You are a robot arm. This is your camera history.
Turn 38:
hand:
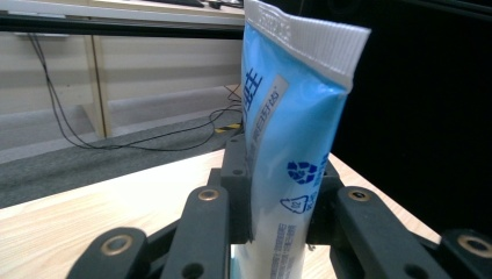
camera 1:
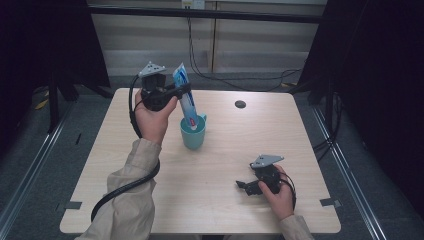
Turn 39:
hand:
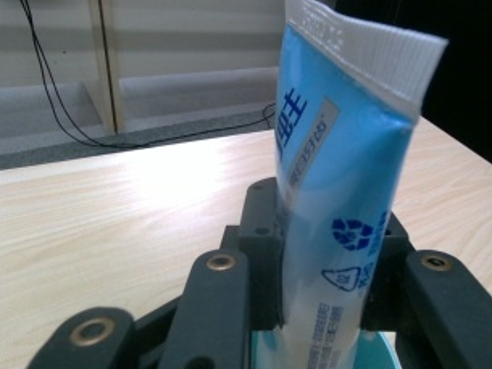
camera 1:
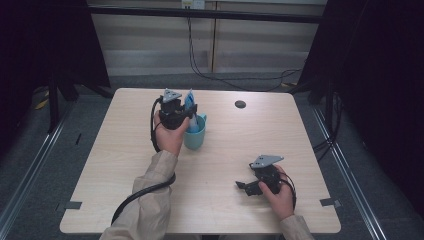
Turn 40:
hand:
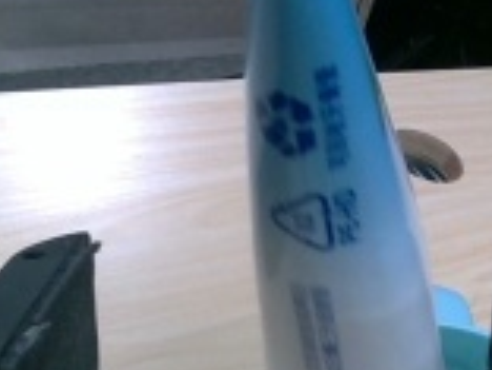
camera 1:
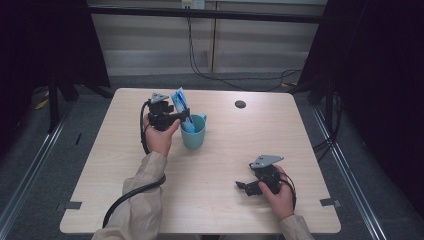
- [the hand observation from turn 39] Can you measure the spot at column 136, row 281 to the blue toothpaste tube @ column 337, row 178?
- around 237 mm
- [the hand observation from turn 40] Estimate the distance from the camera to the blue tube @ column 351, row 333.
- around 90 mm
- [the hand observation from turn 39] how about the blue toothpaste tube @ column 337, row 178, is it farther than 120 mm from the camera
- nope
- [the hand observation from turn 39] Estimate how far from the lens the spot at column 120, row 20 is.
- around 1240 mm
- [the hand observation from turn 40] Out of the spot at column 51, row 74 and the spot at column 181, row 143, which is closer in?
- the spot at column 181, row 143
